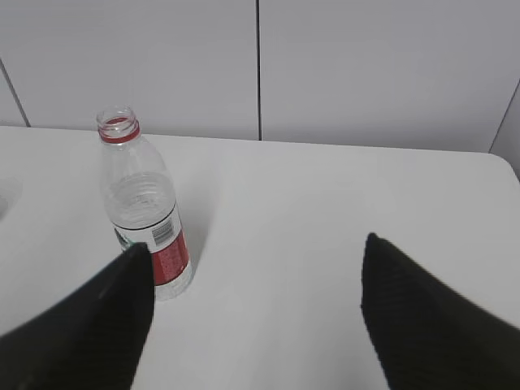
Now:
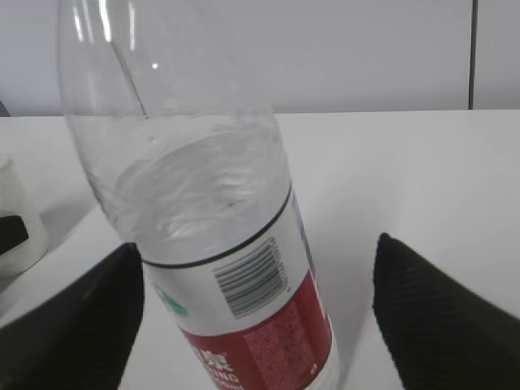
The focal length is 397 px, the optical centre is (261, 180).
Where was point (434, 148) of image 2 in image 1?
[239, 163]
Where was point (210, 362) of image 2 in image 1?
hidden
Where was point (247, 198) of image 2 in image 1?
[162, 205]
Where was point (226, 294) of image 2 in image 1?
[154, 238]
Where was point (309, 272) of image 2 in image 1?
[181, 229]
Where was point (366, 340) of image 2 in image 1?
[203, 260]
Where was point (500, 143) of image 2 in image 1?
[270, 162]
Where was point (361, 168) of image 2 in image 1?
[200, 175]
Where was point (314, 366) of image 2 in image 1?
[182, 266]
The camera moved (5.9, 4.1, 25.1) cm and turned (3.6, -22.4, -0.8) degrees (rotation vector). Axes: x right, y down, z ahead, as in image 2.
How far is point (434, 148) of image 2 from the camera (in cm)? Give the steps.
Same point in image 1: (239, 163)
Lens distortion: small
Without the rotation = (239, 163) rotated by (-3.6, 22.4, 0.8) degrees = (400, 189)
Parallax in y = 189 - 148 = 41 px
Pixels from centre = 189 - 180 = 9 px
Depth = (focal length × move down - pixels from centre × move ahead) / parallax = (397 × 4.1 - 9 × 25.1) / 41 = (1627.7 - 225.9) / 41 = 1401.8 / 41 = 34.2 cm
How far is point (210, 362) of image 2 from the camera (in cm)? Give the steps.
Same point in image 1: hidden, so can't triangulate
Estimated depth ≈ 15.7 cm
